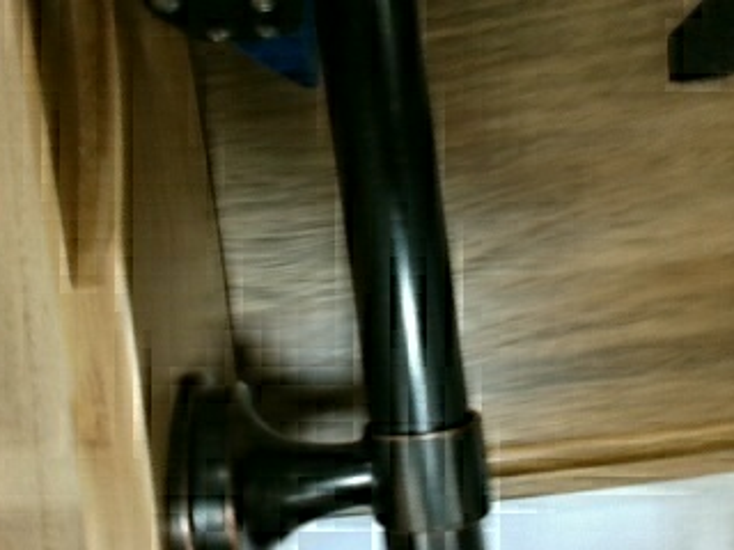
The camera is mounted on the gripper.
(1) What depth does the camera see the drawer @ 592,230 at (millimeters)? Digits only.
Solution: 217
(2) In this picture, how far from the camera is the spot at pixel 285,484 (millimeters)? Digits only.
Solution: 146
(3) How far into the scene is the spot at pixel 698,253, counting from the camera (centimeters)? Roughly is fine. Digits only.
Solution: 22
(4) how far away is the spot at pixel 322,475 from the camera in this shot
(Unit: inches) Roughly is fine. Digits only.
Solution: 6
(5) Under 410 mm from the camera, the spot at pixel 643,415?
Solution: Yes
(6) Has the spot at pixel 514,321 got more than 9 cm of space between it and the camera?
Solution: Yes
